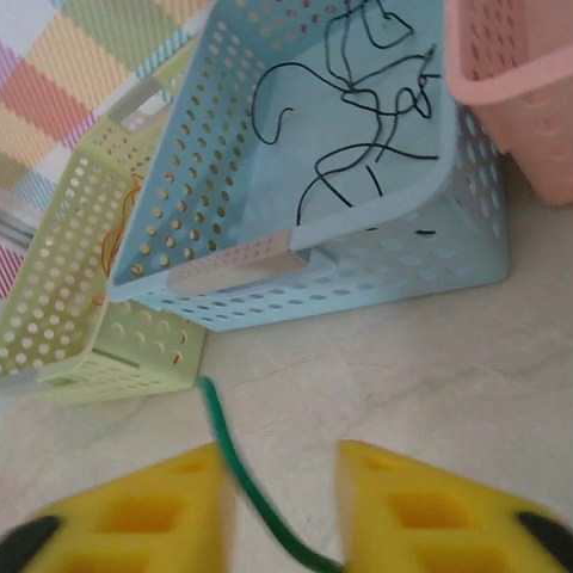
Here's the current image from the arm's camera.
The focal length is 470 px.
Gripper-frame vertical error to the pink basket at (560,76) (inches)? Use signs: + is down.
-2.7
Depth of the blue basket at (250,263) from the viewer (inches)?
7.6
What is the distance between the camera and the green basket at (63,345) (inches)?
17.6
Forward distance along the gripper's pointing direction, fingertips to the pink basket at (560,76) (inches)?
3.0
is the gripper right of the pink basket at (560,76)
No.
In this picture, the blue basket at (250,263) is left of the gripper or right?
left
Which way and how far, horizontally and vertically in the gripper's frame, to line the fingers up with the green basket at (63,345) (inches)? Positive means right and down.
[-8.2, 6.9]
